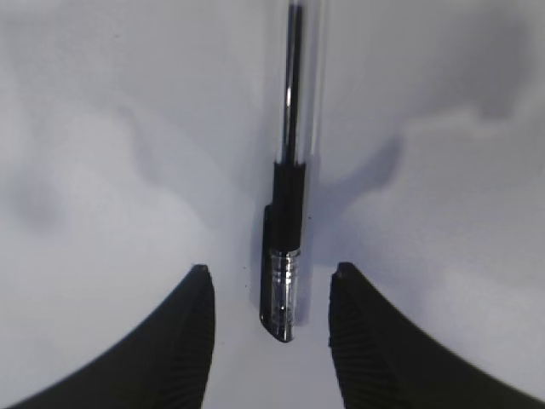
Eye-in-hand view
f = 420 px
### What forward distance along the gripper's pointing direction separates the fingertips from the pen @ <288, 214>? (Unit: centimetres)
2.2 cm

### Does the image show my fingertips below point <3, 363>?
no

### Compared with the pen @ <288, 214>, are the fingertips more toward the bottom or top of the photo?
bottom

